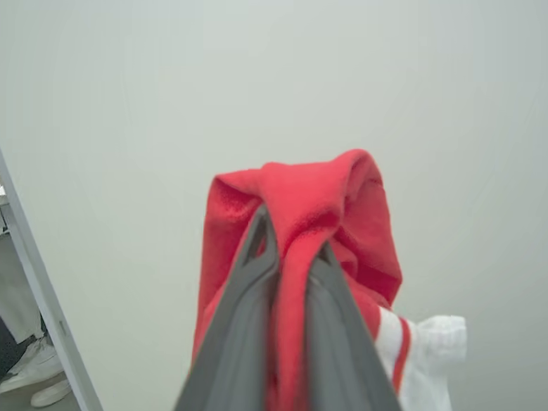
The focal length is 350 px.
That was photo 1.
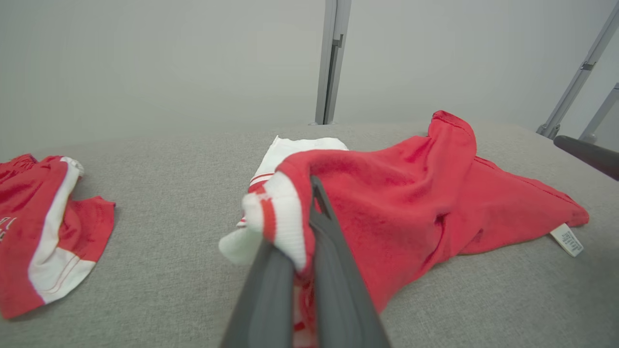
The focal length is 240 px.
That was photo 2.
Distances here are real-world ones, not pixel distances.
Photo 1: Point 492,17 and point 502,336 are 0.453 m apart.
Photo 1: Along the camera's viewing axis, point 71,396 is 1.276 m out.
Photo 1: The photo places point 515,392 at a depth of 0.521 m.
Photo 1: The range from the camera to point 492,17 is 0.417 m.
